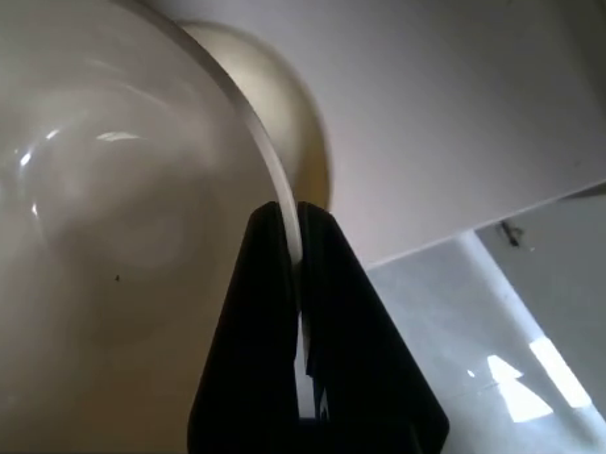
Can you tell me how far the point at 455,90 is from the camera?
8.10 inches

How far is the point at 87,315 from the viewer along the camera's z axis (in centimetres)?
17.4

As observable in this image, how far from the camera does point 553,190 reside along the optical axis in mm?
198

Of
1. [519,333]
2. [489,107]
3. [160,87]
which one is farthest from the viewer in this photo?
[519,333]

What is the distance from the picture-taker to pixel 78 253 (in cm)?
17.6

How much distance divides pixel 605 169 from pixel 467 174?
53 millimetres

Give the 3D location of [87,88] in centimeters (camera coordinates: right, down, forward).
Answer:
(-8.2, -5.3, 15.8)

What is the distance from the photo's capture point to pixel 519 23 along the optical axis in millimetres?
201

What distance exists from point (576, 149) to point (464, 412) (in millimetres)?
500

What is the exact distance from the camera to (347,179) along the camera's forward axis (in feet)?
0.703

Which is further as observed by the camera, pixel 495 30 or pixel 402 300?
pixel 402 300

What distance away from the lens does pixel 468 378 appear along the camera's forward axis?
1.964ft

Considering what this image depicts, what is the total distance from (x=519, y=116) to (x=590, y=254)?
0.343 feet

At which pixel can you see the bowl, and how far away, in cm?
[37, 215], 17.3 cm

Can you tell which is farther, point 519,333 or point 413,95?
point 519,333

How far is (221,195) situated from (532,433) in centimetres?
59.8

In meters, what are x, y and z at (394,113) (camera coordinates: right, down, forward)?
(0.043, -0.054, 0.211)

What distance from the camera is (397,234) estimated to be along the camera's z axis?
209 mm
